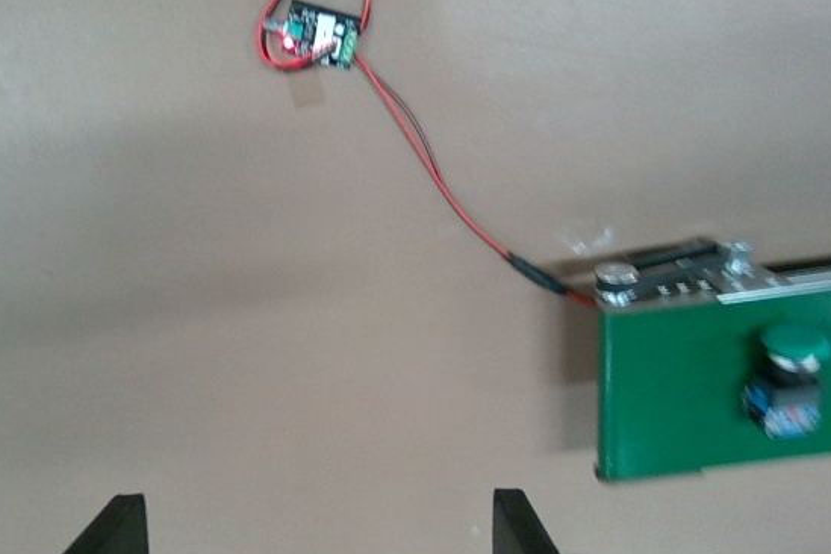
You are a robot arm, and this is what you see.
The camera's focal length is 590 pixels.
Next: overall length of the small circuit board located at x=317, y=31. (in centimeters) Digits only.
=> 5.0
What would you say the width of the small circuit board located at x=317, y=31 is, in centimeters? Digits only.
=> 3.2
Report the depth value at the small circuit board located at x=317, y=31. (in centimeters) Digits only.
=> 40.0
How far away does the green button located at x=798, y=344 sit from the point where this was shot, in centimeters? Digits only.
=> 41.8
